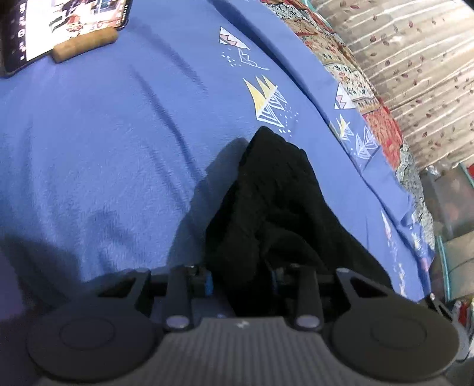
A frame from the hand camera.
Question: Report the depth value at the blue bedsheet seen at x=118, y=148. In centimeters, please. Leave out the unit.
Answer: 12.4

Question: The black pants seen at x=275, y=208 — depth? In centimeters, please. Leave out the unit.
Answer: 17.2

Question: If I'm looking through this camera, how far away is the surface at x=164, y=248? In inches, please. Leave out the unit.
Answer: 4.9

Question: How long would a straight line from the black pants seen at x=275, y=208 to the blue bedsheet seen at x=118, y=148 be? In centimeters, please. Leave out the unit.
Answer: 12.3

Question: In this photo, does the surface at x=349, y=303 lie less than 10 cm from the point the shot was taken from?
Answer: yes

